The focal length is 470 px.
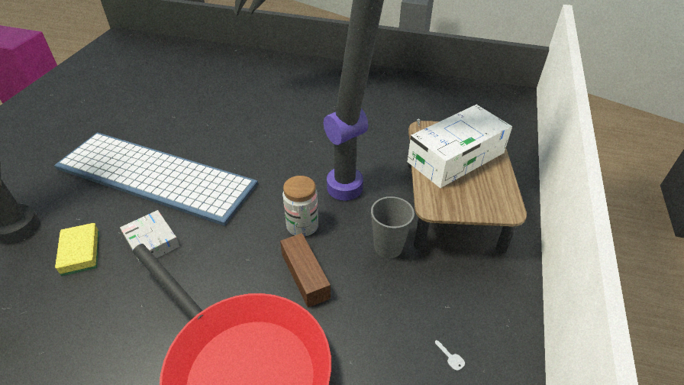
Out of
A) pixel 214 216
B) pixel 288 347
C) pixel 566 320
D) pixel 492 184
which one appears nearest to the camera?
pixel 566 320

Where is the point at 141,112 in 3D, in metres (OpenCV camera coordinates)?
(-0.509, -0.203, 1.192)

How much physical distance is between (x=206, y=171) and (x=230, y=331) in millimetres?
386

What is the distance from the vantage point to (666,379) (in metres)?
1.531

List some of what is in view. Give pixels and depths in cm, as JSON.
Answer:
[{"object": "keyboard", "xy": [159, 177], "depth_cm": 99.2}, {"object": "block", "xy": [305, 270], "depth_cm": 79.2}, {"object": "jar", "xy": [301, 205], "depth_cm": 83.3}, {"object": "key", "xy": [453, 358], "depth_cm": 72.1}]

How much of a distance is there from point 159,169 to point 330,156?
37.4 cm

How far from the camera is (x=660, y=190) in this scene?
85.54 inches

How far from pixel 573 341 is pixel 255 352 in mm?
455

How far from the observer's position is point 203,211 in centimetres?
92.5

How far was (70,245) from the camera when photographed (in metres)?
0.846

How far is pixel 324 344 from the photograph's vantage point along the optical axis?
2.285 feet

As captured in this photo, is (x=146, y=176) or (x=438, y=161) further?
(x=146, y=176)

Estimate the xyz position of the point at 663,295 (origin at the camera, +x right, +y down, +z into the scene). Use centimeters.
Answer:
(120.9, 38.6, 176.3)

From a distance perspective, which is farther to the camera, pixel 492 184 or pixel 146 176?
pixel 146 176

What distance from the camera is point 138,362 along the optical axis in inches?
28.21

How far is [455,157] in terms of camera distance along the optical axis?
32.13 inches

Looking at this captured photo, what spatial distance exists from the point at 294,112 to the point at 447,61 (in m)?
0.459

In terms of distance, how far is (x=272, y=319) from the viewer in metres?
0.760
